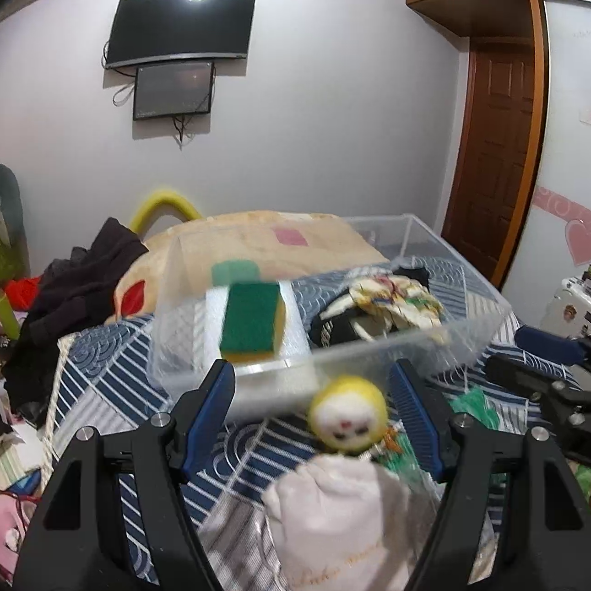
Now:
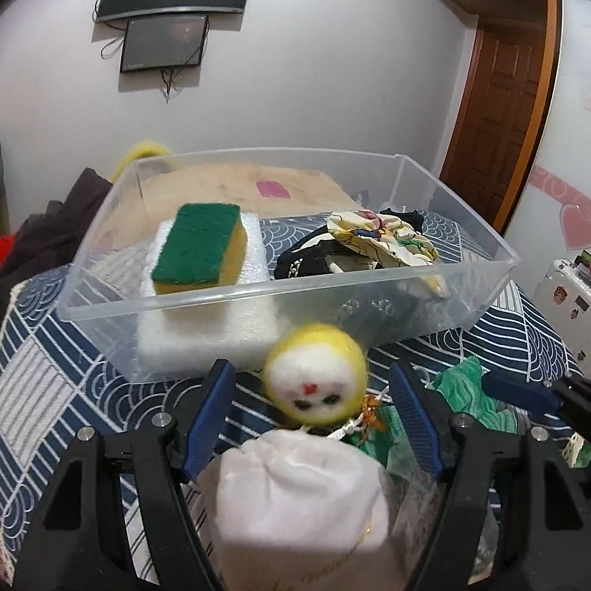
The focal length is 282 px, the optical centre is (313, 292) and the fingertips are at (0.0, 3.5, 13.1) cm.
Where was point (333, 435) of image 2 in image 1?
[362, 455]
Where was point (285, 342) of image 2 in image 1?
[324, 392]
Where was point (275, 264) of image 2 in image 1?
[308, 325]
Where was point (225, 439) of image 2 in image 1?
[280, 466]
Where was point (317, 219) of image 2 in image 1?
[338, 276]
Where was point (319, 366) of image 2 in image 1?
[350, 407]
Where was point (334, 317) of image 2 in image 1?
[359, 369]
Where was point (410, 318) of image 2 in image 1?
[421, 363]
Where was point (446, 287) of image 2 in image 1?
[450, 338]
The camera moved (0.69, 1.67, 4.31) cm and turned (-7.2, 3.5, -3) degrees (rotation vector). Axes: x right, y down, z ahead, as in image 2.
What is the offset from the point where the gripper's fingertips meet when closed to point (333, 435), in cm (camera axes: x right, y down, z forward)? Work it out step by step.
Match in image 1: (362, 455)
Lens distortion: too large to triangulate
Depth by eye ~ 11.4 cm
Right of the camera ~ 0.9 cm
Down from the camera ~ 6.4 cm
Offset = (right, down, depth) - fingertips = (0.9, 6.4, 11.4) - (0.0, 3.5, 13.1) = (0.9, 2.9, -1.7) cm
Between the fingers? no
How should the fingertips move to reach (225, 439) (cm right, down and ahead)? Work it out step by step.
Match in image 1: (280, 466)
Lens distortion: too large to triangulate
Depth by eye ~ 12.5 cm
Right of the camera ~ -4.5 cm
Down from the camera ~ 7.6 cm
Offset = (right, down, depth) - fingertips = (-4.5, 7.6, 12.5) - (0.0, 3.5, 13.1) = (-4.5, 4.1, -0.6) cm
Between the fingers? no
